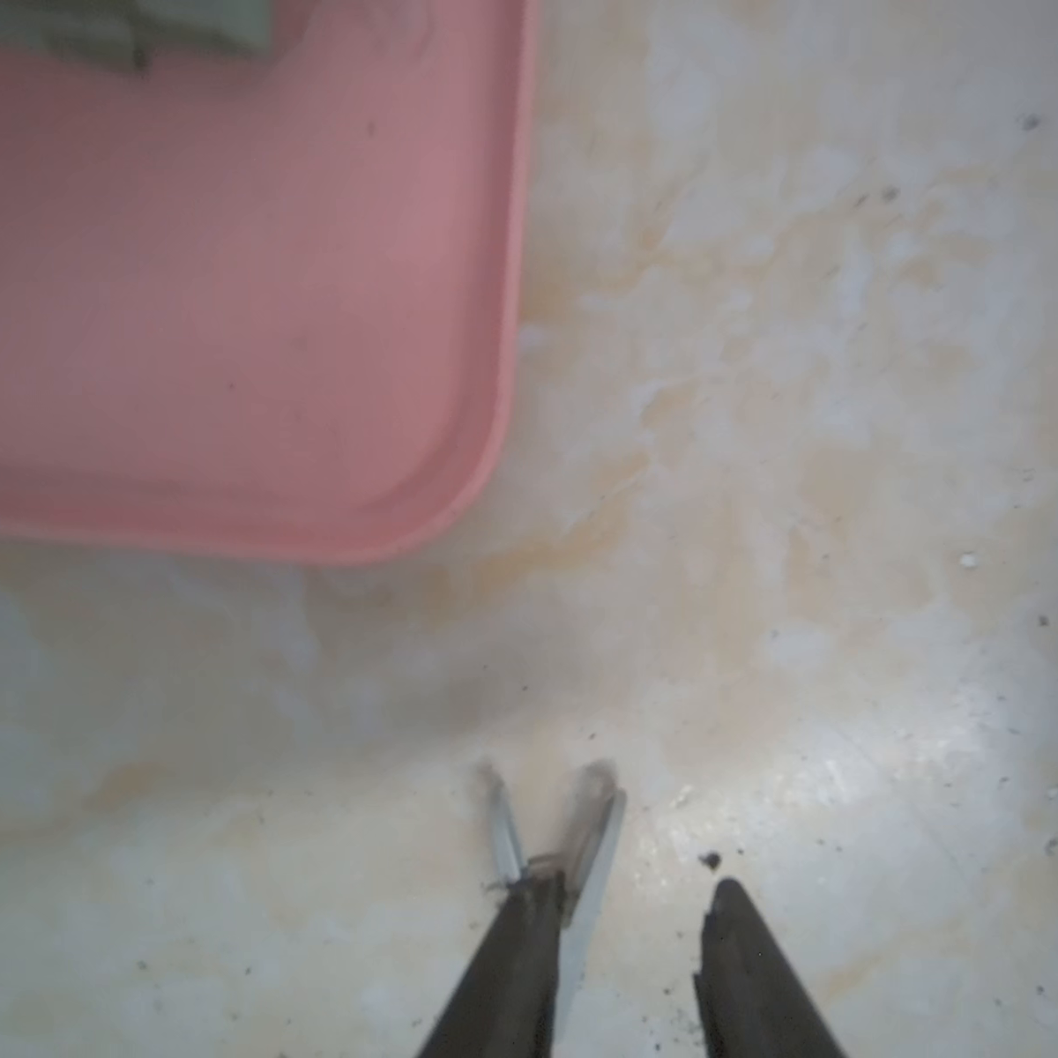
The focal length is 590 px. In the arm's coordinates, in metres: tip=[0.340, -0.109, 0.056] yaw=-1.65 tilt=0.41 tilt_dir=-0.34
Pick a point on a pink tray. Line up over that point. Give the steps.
Pink tray: at (116, 310)
Where the gripper would land: (588, 771)
Gap right in the image ≈ -0.093 m
Gap up in the image ≈ 0.094 m
Image right, in the arm's axes = (cos(yaw), sin(yaw)) = (cos(-1.65), sin(-1.65)) = (-0.079, -0.997)
Image up, in the arm's axes = (-sin(yaw), cos(yaw)) = (0.997, -0.079)
Move = gap right × image right + gap up × image up = -0.093 × (-0.079, -0.997) + 0.094 × (0.997, -0.079) = (0.101, 0.085) m
Goal = tip + move = (0.340, -0.109) + (0.101, 0.085) = (0.441, -0.024) m
Length of the move = √(0.101² + 0.085²) = 0.132 m
Already lined up (within 0.02 m)? 0.132 ≥ 0.02, so no
